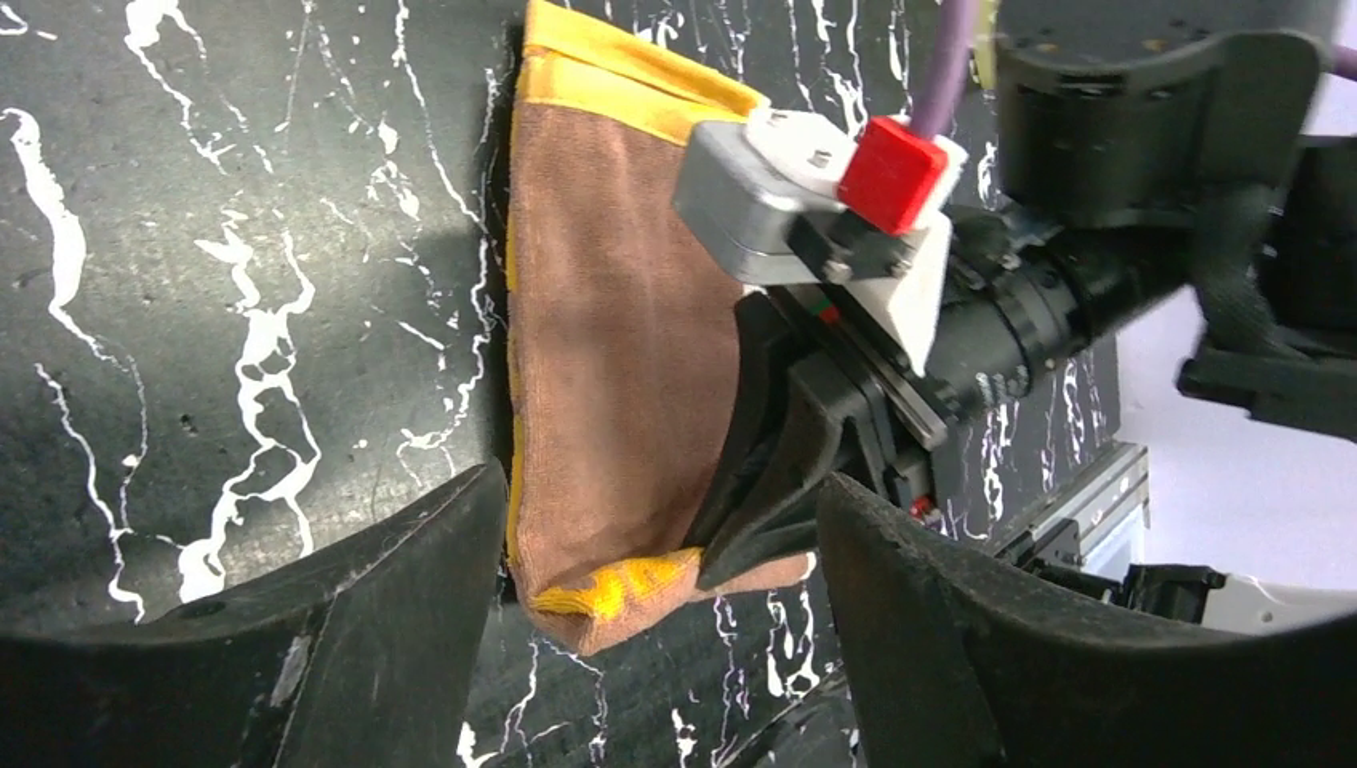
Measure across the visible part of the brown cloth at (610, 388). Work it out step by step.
Real size ≈ 22.9 cm
Endpoints: (584, 653), (645, 43)
Size in pixels = √((645 - 584)² + (653 - 43)²) = 613 px
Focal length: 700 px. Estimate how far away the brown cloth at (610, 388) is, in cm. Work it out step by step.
Depth = focal length × real size / size in pixels = 700 × 22.9 / 613 = 26.2 cm
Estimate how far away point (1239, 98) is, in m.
0.158
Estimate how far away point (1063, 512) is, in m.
0.604
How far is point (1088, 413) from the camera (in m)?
0.640
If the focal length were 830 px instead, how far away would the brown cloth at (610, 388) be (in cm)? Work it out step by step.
Depth = focal length × real size / size in pixels = 830 × 22.9 / 613 = 31.0 cm
